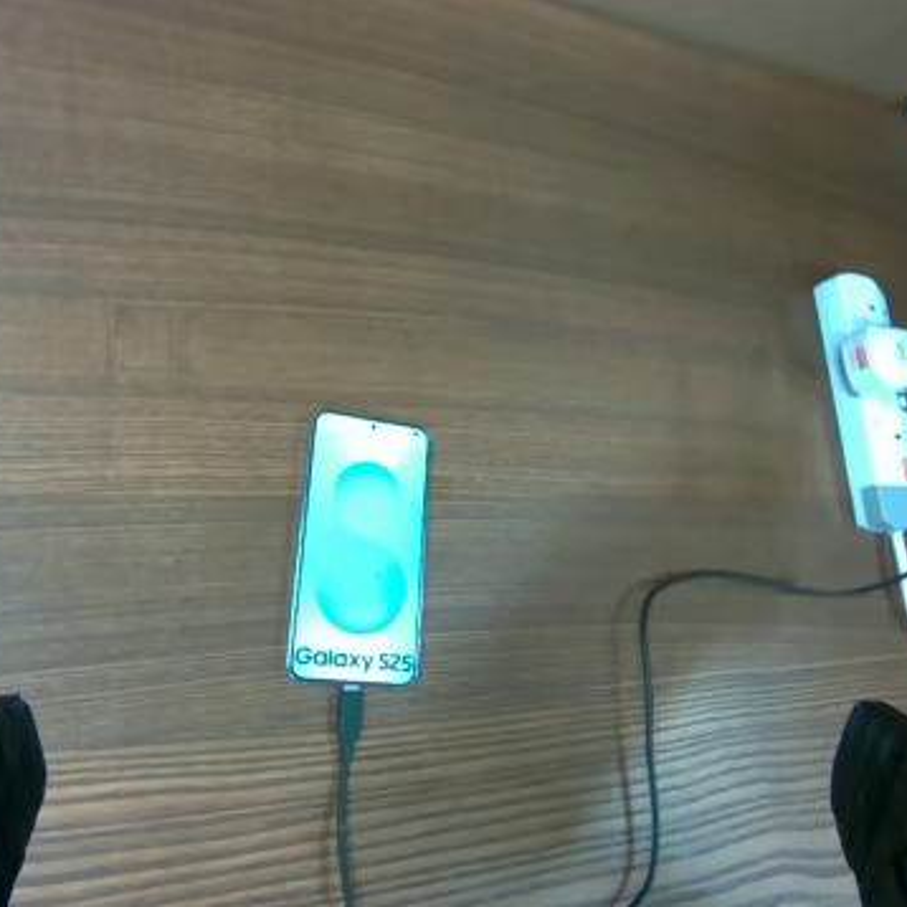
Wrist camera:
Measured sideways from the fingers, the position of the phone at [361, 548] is 0.05 m left.
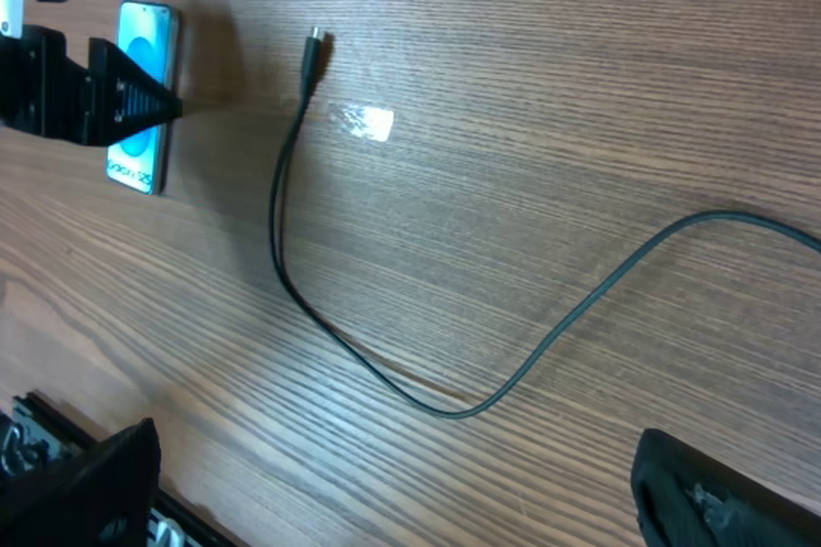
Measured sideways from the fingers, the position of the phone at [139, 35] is 0.20 m left.
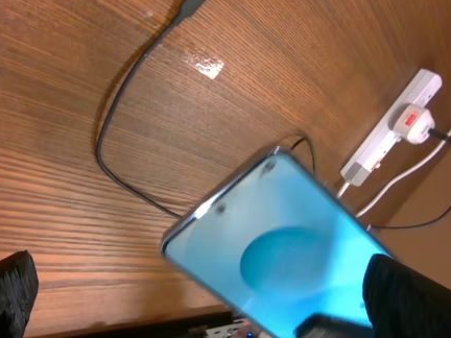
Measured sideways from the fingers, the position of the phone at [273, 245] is 0.03 m right.
